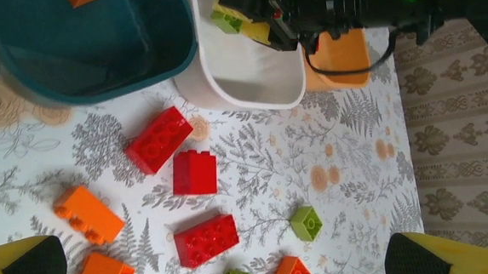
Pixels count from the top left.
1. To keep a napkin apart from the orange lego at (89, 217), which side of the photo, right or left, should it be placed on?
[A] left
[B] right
B
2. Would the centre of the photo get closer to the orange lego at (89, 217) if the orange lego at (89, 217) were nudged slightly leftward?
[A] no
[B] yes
A
